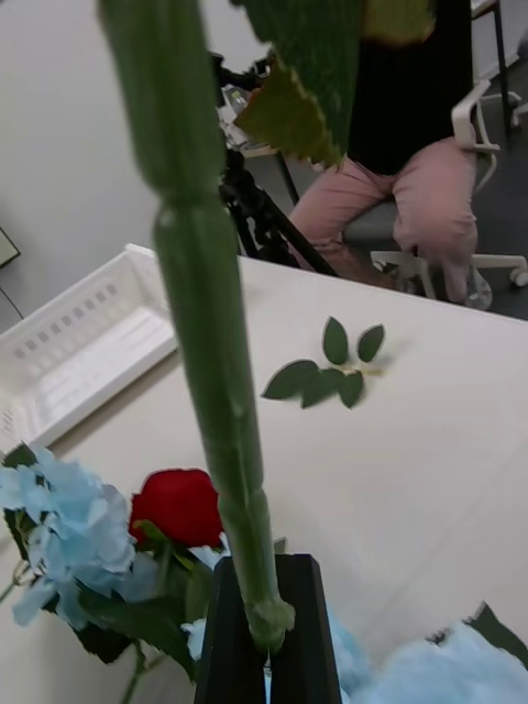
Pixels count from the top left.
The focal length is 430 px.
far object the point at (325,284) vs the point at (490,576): The point at (325,284)
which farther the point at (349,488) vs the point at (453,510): The point at (349,488)
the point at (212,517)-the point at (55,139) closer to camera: The point at (212,517)
